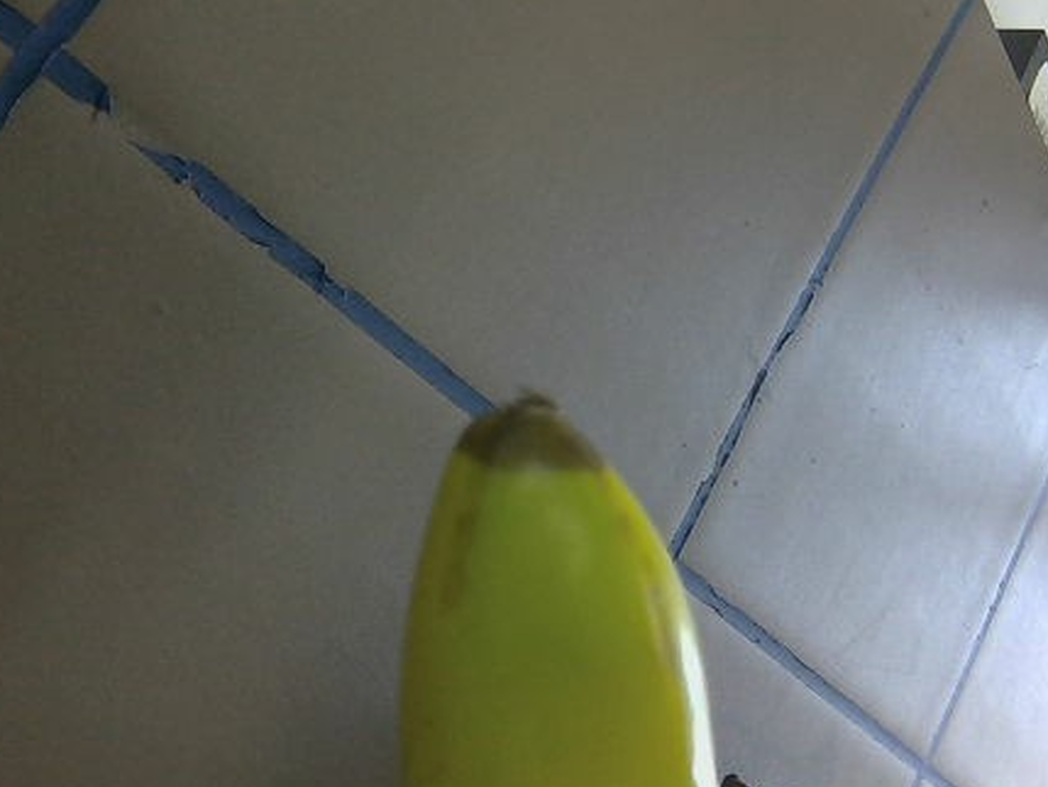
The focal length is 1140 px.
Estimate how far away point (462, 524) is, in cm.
25.1
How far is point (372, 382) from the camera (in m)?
0.438
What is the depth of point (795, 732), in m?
0.701
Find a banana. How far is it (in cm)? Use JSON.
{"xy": [555, 724], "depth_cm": 21.6}
